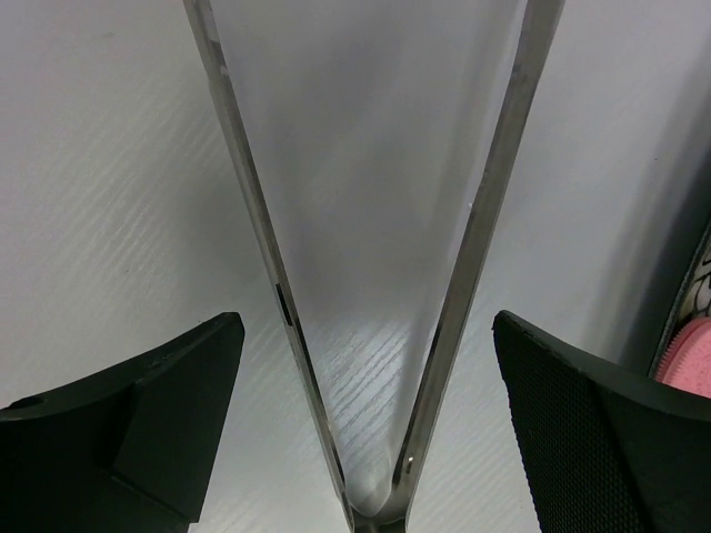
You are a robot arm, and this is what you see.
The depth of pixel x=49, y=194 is 14.5 centimetres.
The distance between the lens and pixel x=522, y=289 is 17.7 centimetres.
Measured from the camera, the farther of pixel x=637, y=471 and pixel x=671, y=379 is pixel x=671, y=379.
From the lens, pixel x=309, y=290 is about 16.5 centimetres away.
